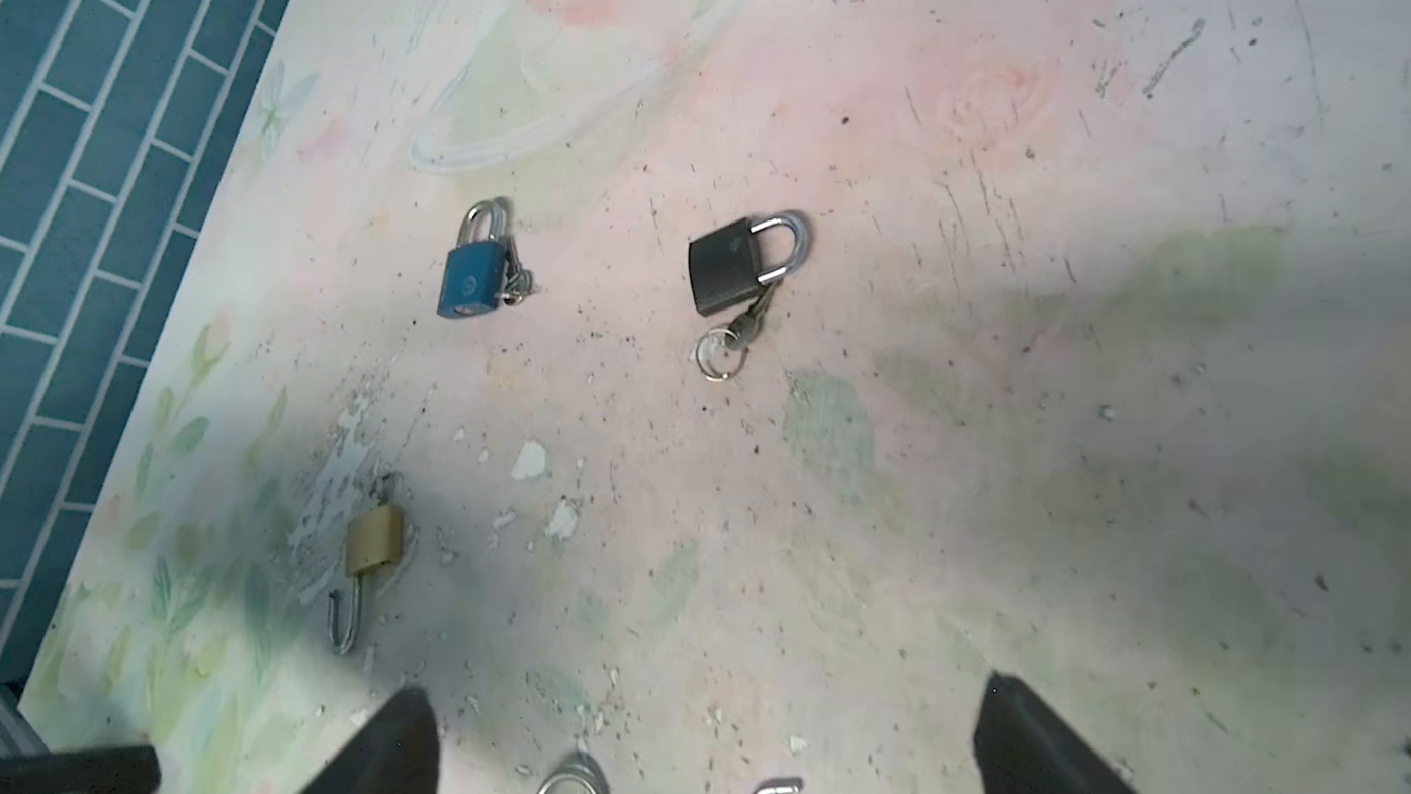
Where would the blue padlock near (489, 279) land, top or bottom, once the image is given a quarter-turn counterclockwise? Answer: bottom
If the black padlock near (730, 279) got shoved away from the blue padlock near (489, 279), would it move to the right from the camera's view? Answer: yes
